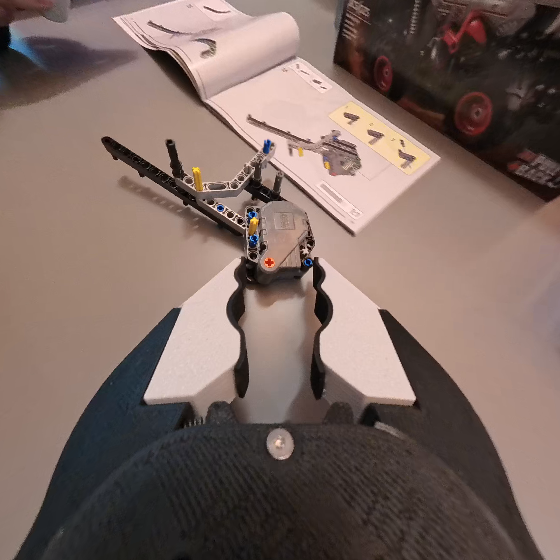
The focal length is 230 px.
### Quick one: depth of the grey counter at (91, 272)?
162 millimeters

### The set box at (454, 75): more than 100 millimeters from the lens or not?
yes

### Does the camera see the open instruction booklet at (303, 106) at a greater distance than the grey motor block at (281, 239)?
yes

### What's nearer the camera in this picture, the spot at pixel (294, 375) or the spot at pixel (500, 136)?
the spot at pixel (294, 375)

